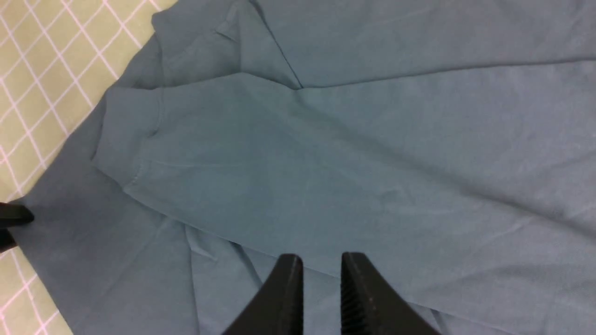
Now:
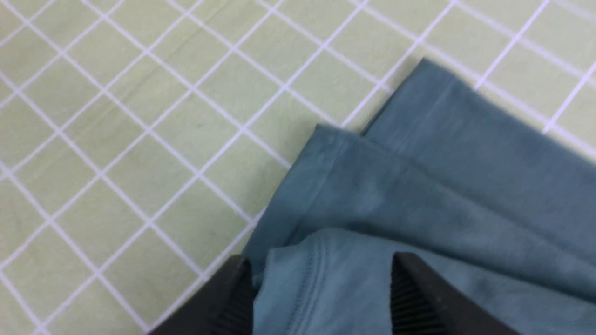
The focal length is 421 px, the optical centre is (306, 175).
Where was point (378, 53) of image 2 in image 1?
out of view
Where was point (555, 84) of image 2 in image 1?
out of view
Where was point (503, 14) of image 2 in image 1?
out of view
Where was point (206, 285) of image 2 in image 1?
on the gripper
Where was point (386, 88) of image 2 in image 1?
out of view
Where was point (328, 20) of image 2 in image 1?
out of view
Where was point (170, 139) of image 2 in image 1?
out of view
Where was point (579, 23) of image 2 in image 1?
out of view
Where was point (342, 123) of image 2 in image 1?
out of view
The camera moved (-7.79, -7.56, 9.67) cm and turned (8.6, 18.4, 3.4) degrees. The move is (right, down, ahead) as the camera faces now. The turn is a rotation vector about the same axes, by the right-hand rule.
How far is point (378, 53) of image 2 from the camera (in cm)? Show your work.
Match in image 1: out of view, so can't triangulate
Estimated depth ≈ 27.3 cm
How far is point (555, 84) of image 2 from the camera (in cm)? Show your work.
Match in image 1: out of view, so can't triangulate
Estimated depth ≈ 25.2 cm
